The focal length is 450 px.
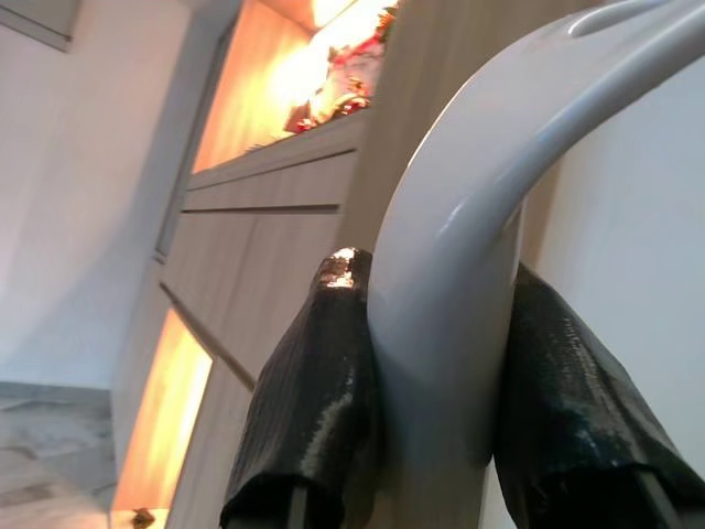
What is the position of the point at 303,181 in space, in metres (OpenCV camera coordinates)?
(-0.092, -0.140, 0.832)

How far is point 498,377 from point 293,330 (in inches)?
1.20

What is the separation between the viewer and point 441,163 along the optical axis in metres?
0.061

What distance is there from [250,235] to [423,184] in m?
0.912

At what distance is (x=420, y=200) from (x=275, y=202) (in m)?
0.839

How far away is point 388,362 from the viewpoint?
62 mm

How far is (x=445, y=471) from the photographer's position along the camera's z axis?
0.067 m

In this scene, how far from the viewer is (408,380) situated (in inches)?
2.43

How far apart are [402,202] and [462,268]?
0.046ft

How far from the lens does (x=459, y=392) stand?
6.2cm

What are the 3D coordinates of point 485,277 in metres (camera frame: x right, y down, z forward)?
(0.017, 0.003, 0.059)

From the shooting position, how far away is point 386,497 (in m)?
0.069

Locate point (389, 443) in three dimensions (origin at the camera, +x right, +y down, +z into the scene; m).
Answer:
(0.005, 0.027, 0.065)

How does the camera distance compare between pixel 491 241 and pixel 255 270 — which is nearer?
pixel 491 241

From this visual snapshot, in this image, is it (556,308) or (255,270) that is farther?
(255,270)

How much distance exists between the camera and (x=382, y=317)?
62 millimetres

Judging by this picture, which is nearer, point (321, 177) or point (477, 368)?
point (477, 368)

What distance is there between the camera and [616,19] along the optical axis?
0.063 meters

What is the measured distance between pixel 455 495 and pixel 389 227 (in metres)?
0.043

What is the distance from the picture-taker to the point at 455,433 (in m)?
0.064
